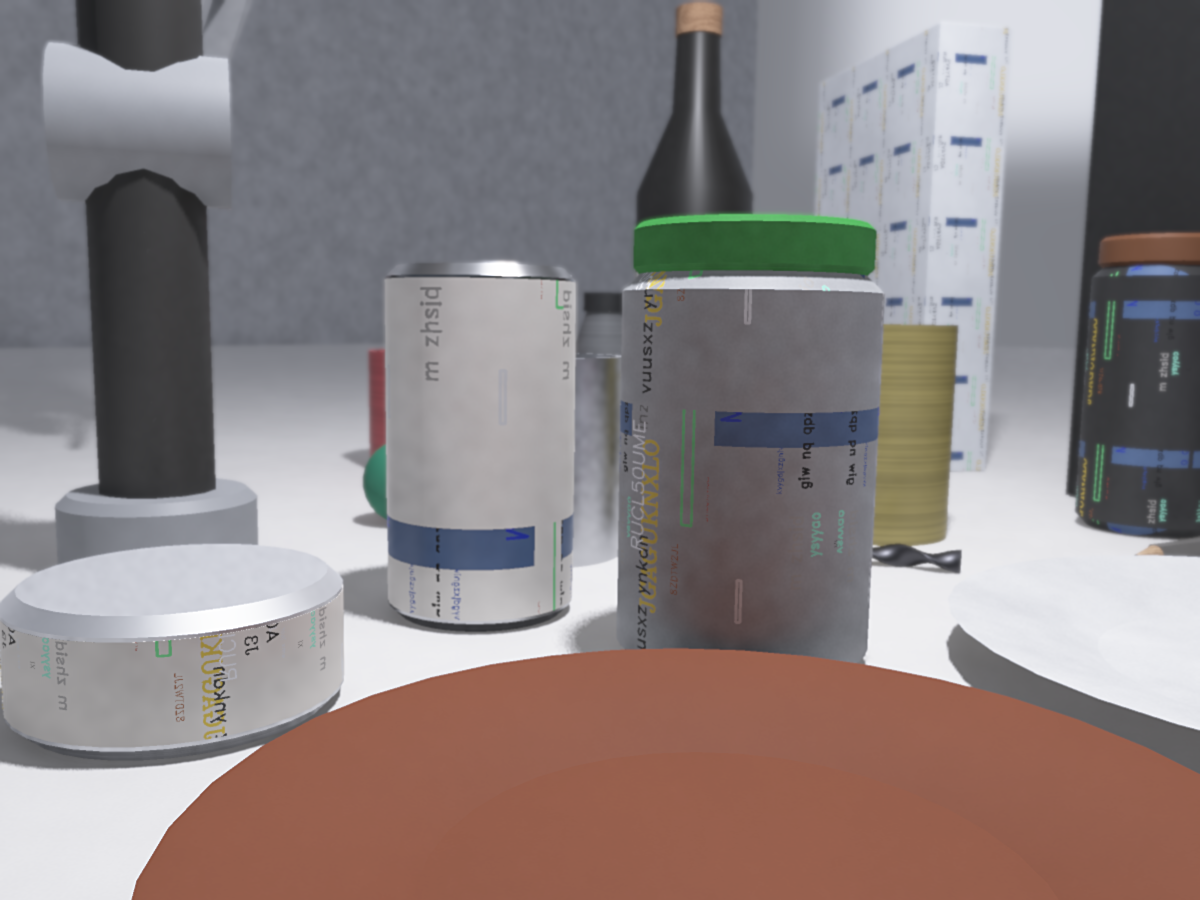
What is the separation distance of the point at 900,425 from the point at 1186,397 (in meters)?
0.146

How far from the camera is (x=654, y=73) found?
4893mm

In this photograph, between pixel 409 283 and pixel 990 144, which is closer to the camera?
pixel 409 283

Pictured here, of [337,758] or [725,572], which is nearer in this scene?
[337,758]

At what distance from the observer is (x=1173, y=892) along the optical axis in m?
0.174

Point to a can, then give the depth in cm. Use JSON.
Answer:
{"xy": [479, 443], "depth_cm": 33.4}

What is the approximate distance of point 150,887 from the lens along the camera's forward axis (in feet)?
0.533

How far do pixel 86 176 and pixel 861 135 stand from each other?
1.961 feet

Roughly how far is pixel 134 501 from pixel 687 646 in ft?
0.724

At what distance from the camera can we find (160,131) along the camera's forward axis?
36.9 cm

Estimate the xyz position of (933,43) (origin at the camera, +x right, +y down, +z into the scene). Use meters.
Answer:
(0.226, -0.275, 0.699)

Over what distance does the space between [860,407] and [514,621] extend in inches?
5.32

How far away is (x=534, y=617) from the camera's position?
34.9cm

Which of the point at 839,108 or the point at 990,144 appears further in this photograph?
the point at 839,108

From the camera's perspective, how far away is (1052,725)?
0.772ft

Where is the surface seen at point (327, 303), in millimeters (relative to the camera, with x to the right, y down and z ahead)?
(-949, -510, 3598)

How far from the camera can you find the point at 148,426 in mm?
385

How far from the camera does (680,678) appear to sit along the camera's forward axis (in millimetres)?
268
